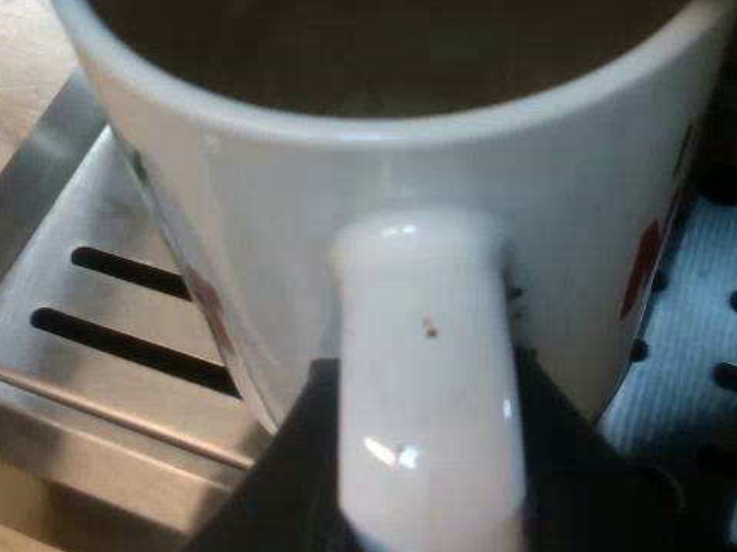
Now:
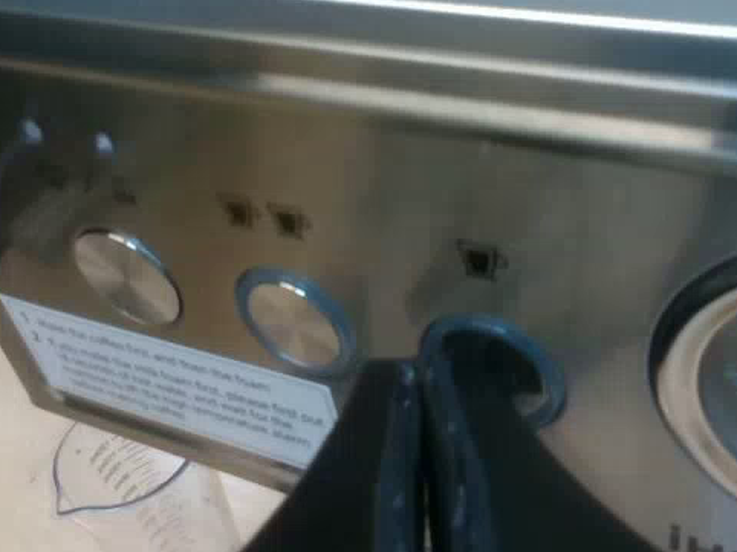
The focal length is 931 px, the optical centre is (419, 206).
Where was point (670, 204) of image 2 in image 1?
out of view
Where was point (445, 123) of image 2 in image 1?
out of view
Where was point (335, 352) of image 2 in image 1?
out of view
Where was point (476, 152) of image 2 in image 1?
out of view
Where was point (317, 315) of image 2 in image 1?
out of view
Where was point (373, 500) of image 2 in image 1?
on the gripper
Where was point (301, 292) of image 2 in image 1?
out of view
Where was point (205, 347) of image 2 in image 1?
out of view
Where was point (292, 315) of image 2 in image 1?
out of view
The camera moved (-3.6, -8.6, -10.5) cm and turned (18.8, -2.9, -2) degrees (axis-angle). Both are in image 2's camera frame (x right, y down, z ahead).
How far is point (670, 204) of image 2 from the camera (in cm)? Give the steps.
Same point in image 1: out of view, so can't triangulate
Estimated depth ≈ 9.8 cm
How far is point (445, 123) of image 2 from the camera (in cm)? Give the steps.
Same point in image 1: out of view, so can't triangulate
Estimated depth ≈ 10.4 cm
